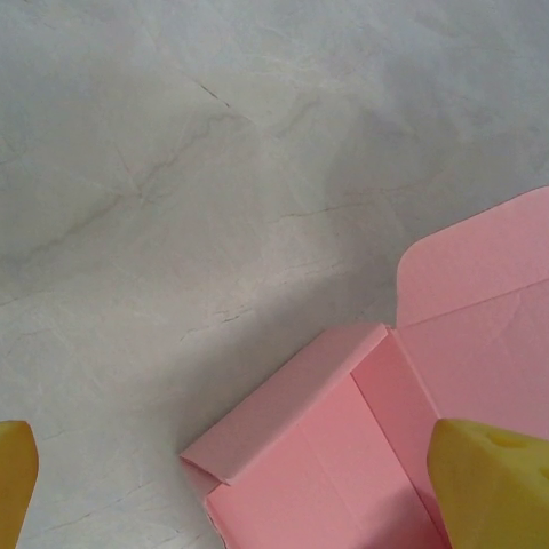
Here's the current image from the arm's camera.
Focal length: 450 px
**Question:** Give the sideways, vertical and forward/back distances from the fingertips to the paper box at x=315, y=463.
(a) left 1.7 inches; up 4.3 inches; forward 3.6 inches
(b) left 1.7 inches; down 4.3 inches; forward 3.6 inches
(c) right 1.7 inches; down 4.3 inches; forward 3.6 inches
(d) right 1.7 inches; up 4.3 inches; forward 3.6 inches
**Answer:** c

